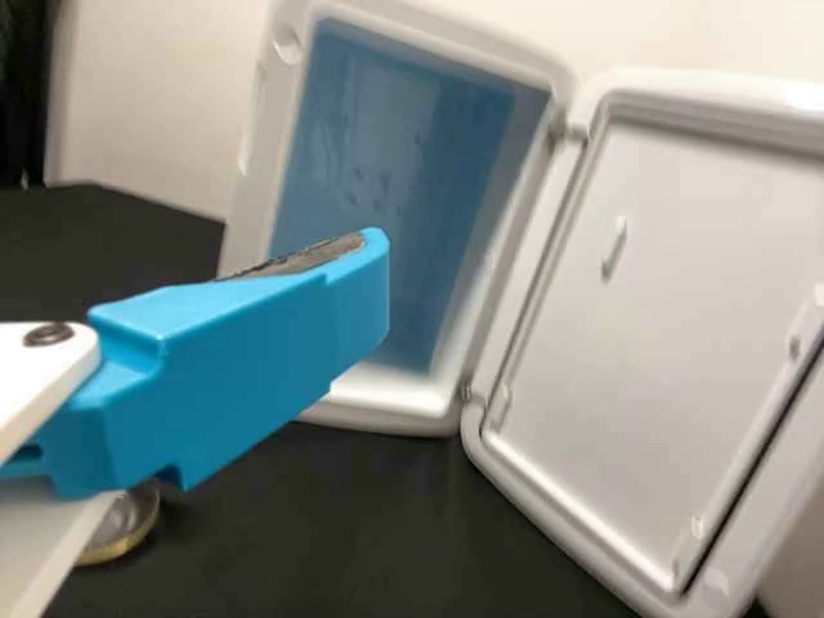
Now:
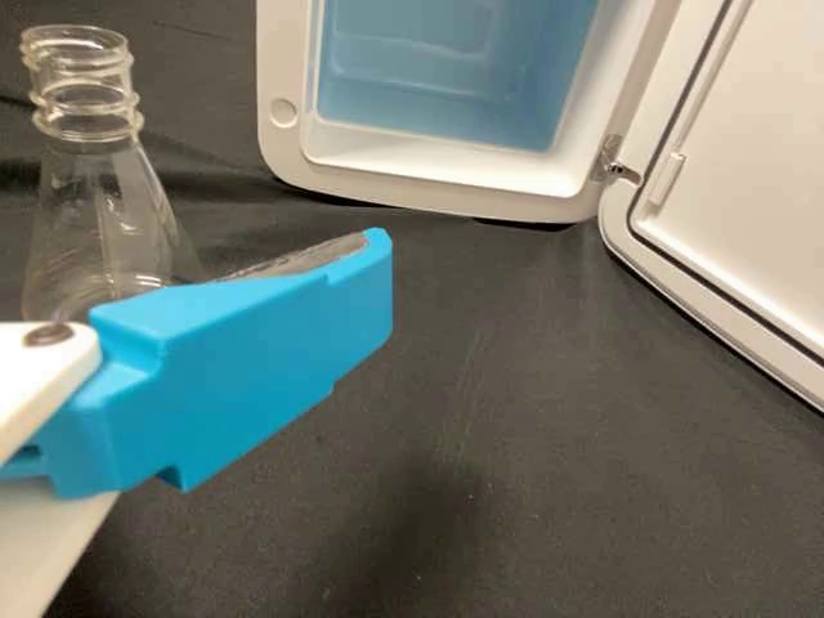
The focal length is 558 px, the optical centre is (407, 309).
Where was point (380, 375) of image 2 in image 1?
[286, 565]
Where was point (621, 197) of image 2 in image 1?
[474, 416]
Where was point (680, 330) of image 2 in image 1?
[516, 523]
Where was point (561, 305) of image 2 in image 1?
[430, 503]
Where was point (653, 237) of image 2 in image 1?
[497, 449]
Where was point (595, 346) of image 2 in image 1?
[452, 538]
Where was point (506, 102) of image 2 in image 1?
[398, 327]
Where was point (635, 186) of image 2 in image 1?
[483, 408]
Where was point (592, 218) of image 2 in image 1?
[456, 433]
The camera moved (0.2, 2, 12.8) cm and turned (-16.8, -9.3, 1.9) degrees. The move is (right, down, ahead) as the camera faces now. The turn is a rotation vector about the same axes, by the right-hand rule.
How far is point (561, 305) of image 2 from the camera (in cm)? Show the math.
Match in image 1: (430, 503)
Lens distortion: small
Corrected for the turn = (430, 503) rotated by (16.8, 9.3, -1.9) degrees = (523, 332)
Shift in x = 523 − 561 = -38 px
Pixels from centre = 523 − 407 = 116 px
Depth = (focal length × move right − pixels from centre × move ahead) ÷ shift = (558 × 0.2 − 116 × 12.8) ÷ (-38) = (111.6 − 1484.8) ÷ (-38) = -1373.2 ÷ (-38) = 36.1 cm
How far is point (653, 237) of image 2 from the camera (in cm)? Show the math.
Match in image 1: (497, 449)
Lens distortion: small
Corrected for the turn = (497, 449) rotated by (16.8, 9.3, -1.9) degrees = (592, 280)
Shift in x = 592 − 653 = -61 px
Pixels from centre = 592 − 407 = 185 px
Depth = (focal length × move right − pixels from centre × move ahead) ÷ shift = (558 × 0.2 − 185 × 12.8) ÷ (-61) = (111.6 − 2368) ÷ (-61) = -2256.4 ÷ (-61) = 37.0 cm
